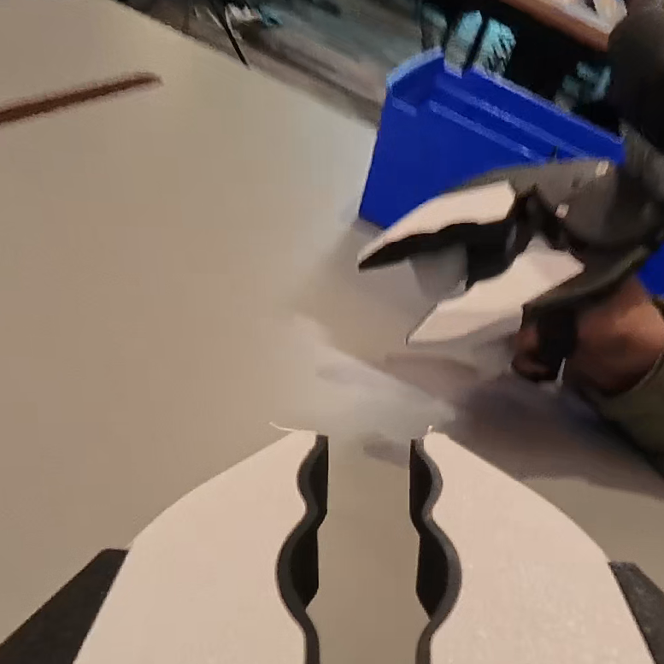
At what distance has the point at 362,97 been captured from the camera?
12.708 ft

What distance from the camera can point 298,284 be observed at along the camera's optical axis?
0.486 metres

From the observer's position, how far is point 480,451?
1.286 ft

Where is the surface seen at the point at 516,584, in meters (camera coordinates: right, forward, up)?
(0.024, 0.083, -0.033)

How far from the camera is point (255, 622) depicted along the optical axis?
78mm

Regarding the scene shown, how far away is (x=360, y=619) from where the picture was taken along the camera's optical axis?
26.4 cm

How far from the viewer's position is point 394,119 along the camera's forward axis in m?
0.566

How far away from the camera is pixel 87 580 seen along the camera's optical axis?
0.086 meters

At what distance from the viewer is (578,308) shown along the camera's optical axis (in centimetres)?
36.9

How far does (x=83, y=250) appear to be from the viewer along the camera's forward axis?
43.3 cm
